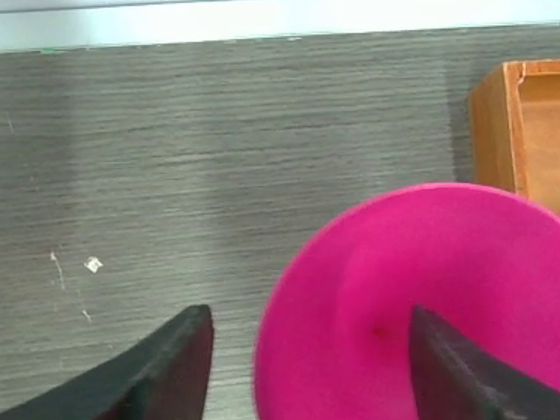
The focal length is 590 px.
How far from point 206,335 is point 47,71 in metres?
0.210

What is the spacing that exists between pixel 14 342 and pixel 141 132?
0.384ft

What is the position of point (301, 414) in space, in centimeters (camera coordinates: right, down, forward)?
(0.5, 5.0, 14.0)

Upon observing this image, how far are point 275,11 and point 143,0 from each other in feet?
0.225

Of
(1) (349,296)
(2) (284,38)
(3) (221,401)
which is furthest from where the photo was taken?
(2) (284,38)

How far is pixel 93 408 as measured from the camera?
0.083m

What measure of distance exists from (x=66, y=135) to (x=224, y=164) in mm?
77

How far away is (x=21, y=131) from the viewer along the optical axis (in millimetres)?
296

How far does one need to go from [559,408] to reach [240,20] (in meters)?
0.265

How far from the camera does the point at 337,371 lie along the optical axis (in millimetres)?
146

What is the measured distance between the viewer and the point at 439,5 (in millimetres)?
307

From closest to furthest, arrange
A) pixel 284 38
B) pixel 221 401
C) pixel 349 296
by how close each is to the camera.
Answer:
1. pixel 349 296
2. pixel 221 401
3. pixel 284 38

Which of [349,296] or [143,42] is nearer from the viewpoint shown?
[349,296]

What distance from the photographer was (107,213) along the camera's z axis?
11.45 inches

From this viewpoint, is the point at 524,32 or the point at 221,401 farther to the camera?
the point at 524,32

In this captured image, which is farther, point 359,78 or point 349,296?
point 359,78

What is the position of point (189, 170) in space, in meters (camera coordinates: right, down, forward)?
(-0.044, -0.019, 0.294)

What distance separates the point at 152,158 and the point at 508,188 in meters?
0.168

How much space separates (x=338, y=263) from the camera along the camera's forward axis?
14.0 cm

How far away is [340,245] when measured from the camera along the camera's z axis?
0.453 feet

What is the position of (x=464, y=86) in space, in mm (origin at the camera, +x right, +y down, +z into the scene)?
(95, -63, 300)

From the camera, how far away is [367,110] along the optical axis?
298 mm

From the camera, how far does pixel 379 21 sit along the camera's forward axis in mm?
306
